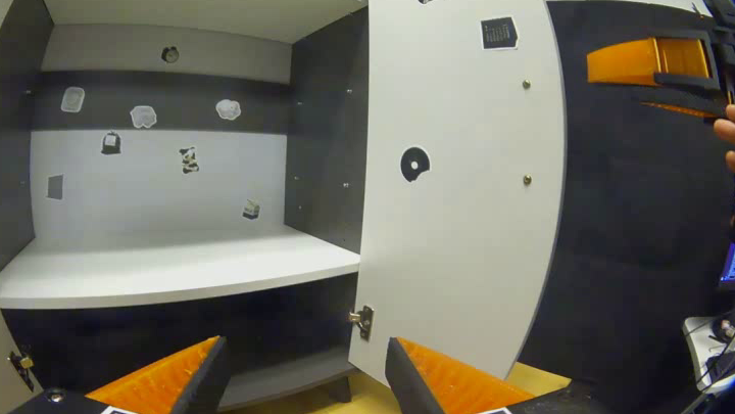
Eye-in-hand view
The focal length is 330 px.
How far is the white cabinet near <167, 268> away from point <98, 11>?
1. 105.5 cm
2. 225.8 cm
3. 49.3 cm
3
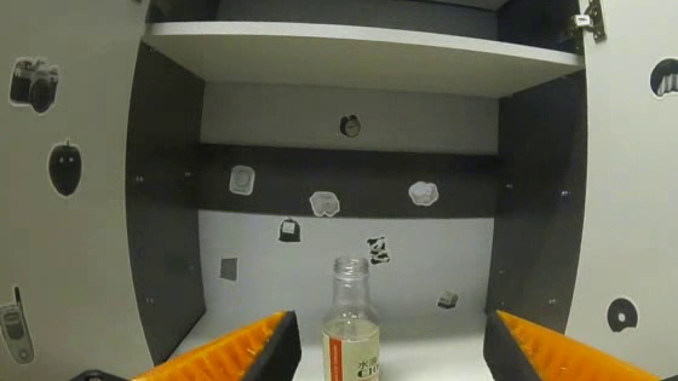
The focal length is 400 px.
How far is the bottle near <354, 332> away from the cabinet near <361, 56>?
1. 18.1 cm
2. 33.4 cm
2
